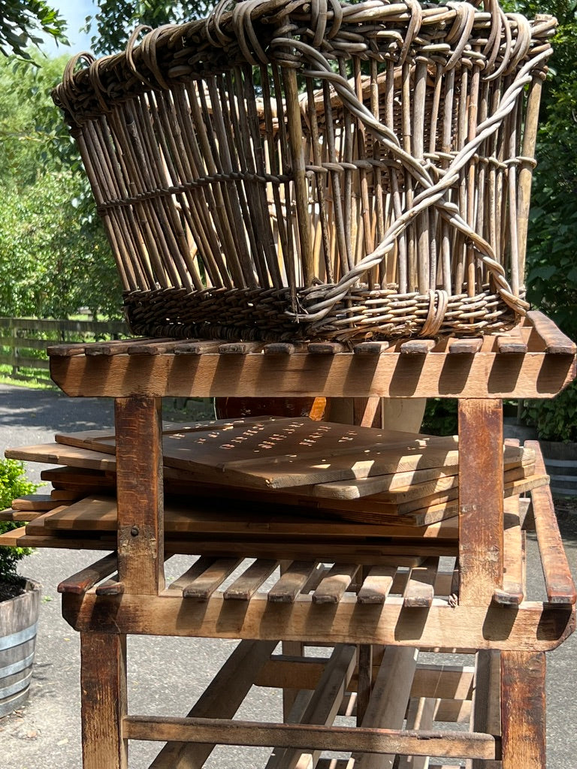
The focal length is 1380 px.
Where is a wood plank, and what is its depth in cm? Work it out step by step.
Pixel: (307, 737)
Edge pixels: (122, 725), (494, 746)
Apparent size = √((494 − 122)² + (746 − 725)²) = 373 px
Real size ≈ 43.8 cm
Depth = focal length × real size ÷ apparent size = 1380 × 43.8 ÷ 373 = 162.0 cm
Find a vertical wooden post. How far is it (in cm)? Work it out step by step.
Pixel: (480, 500)
Edge pixels: (480, 399), (480, 604)
Apparent size = 604 − 399 = 205 px
Real size ≈ 23.1 cm
Depth = focal length × real size ÷ apparent size = 1380 × 23.1 ÷ 205 = 155.5 cm
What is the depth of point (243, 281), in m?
1.598
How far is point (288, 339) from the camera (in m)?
1.554
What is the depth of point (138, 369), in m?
1.593
